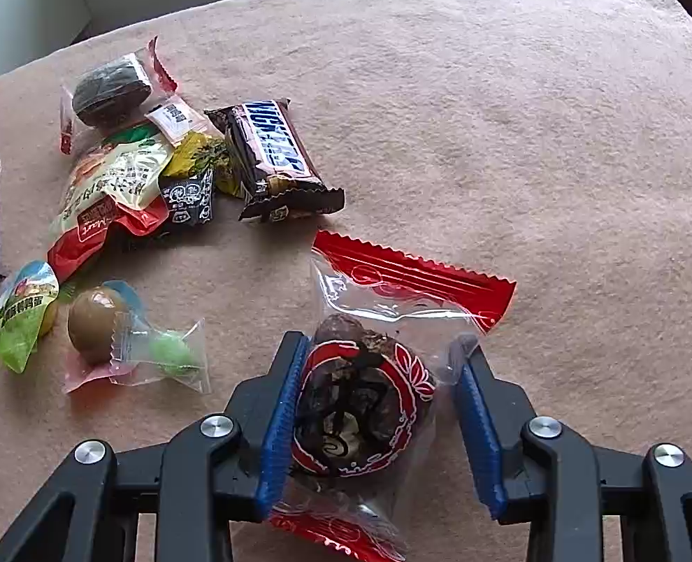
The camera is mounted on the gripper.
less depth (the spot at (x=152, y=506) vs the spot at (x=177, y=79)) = The spot at (x=152, y=506).
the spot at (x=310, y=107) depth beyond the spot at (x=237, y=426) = 11.7 centimeters.
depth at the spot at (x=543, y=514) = 6.0 centimeters.
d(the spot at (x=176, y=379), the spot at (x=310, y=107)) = 13.8 centimeters.
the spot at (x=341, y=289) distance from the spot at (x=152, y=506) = 7.1 centimeters.
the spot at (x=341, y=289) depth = 11.2 centimeters.
